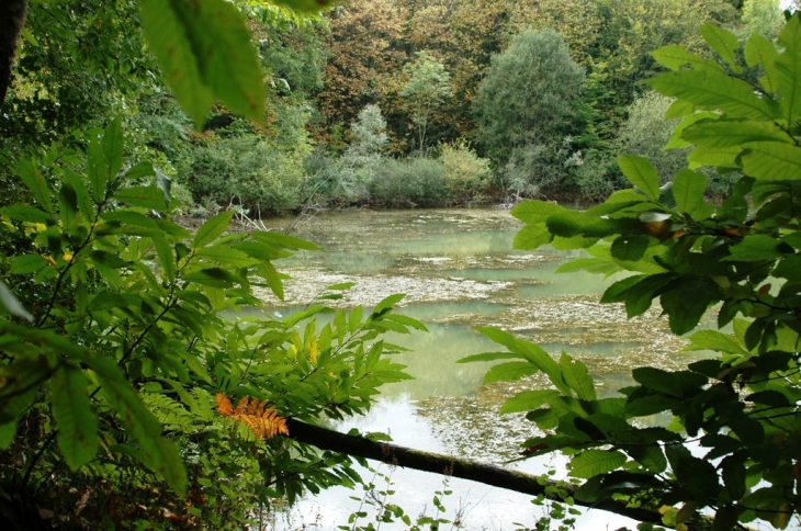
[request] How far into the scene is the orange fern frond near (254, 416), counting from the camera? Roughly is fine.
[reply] 15 ft
